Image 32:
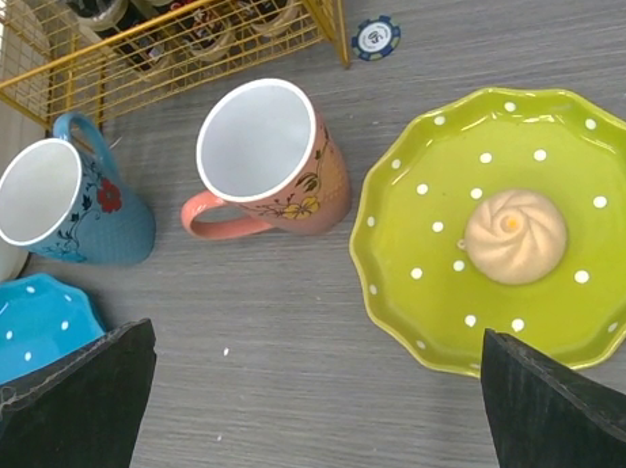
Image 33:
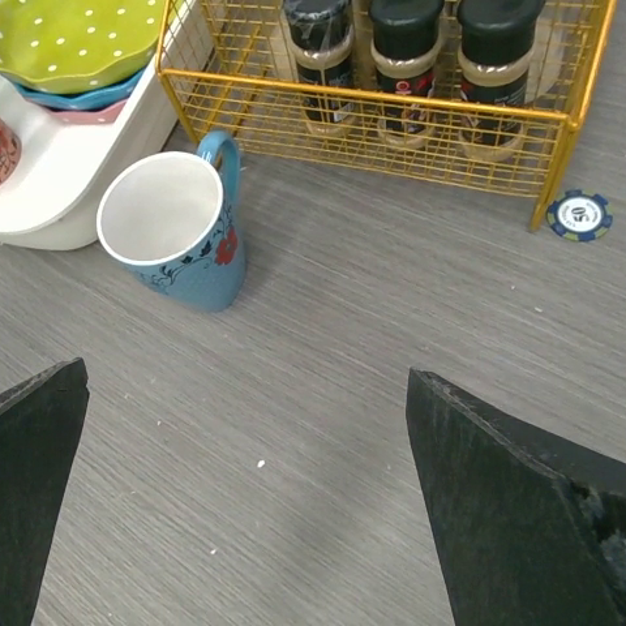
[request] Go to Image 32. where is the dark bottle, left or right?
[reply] Left.
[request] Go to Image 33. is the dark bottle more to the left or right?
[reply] Right.
